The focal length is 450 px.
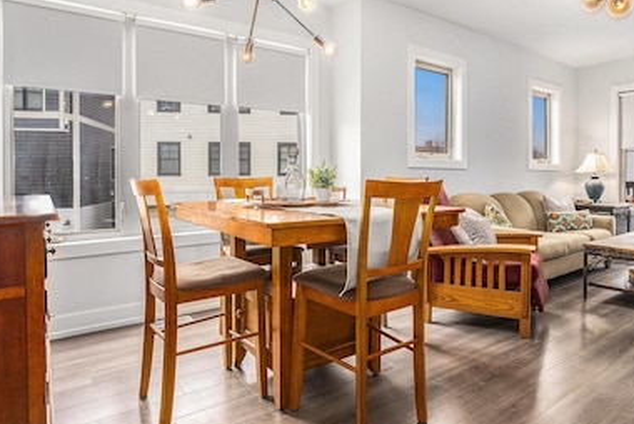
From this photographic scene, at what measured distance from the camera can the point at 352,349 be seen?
8.02ft

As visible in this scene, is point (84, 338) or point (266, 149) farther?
point (266, 149)

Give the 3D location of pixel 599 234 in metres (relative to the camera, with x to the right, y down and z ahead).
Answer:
(3.15, 0.24, 4.68)

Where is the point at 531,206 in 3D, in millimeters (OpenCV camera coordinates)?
(2651, -80, 5247)

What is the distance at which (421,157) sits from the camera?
4601 mm

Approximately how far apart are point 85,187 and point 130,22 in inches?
51.2

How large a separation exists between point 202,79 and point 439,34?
255 cm

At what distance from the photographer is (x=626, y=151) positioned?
5.96m

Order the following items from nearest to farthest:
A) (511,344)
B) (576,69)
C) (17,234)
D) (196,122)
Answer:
(17,234)
(511,344)
(196,122)
(576,69)

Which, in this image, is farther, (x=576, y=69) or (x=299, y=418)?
(x=576, y=69)

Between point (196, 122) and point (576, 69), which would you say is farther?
point (576, 69)

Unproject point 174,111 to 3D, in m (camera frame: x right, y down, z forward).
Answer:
(-1.15, -0.85, 3.80)

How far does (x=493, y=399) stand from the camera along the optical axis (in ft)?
7.27

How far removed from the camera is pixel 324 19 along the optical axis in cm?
435

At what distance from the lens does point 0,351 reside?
62.4 inches

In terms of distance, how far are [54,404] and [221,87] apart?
2544 mm

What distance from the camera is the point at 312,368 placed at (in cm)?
255

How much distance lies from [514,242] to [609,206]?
272cm

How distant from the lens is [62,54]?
10.8ft

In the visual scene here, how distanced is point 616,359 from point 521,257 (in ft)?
2.63

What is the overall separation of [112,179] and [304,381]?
2.19 metres

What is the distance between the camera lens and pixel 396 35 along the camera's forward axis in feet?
14.0

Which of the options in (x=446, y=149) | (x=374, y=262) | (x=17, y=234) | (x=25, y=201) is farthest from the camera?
(x=446, y=149)
